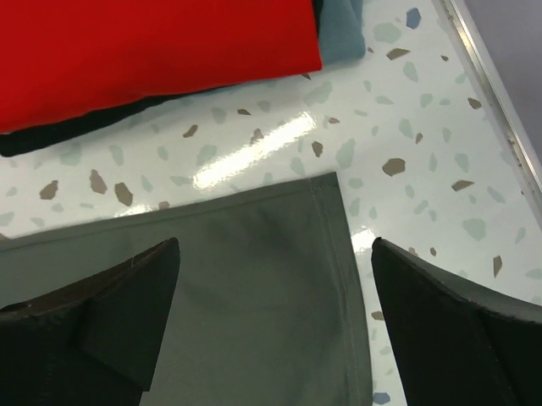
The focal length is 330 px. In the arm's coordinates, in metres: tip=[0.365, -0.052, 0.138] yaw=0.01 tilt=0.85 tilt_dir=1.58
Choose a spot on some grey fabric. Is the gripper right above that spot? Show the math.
Grey fabric: at (266, 329)
Spot straight below the gripper: (277, 226)
Offset right in the picture ≈ -0.010 m
Offset up in the picture ≈ -0.088 m
Picture right, in the arm's axes = (cos(yaw), sin(yaw)) = (cos(0.01), sin(0.01)) = (1.000, 0.010)
Picture up, in the arm's axes = (-sin(yaw), cos(yaw)) = (-0.010, 1.000)
Move = offset right × picture right + offset up × picture up = -0.010 × (1.000, 0.010) + (-0.088) × (-0.010, 1.000) = (-0.009, -0.088) m
New position = tip + move = (0.365, -0.052) + (-0.009, -0.088) = (0.356, -0.140) m
Distance to move = √((-0.009)² + (-0.088)²) = 0.088 m
Lined up (within 0.02 m)? 0.088 ≥ 0.02, so no
